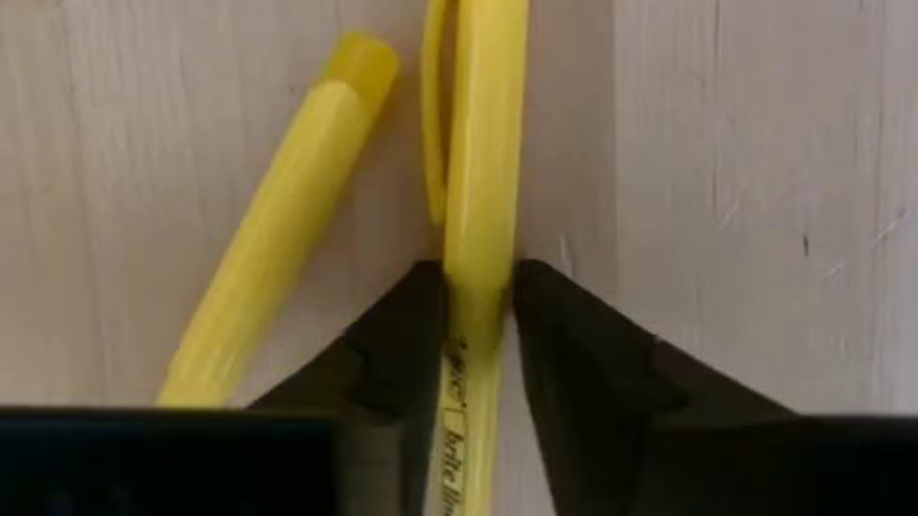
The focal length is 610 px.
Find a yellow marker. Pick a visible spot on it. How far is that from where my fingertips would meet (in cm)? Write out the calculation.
Where the fingertips would meet: at (483, 288), depth: about 11.0 cm
Yellow marker: at (293, 205), depth: about 8.9 cm
Ahead = object depth - fingertip depth = 8.9 - 11.0 = -2.1 cm
Right of the fingertips: about -2.9 cm
Down from the fingertips: about -1.6 cm
Straight-line distance = sqrt(ahead^2 + right^2 + down^2) = sqrt((-2.1)^2 + (-2.9)^2 + (-1.6)^2) = 3.9 cm
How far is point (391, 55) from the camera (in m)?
0.091
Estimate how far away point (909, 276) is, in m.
0.102
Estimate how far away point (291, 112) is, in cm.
9.8
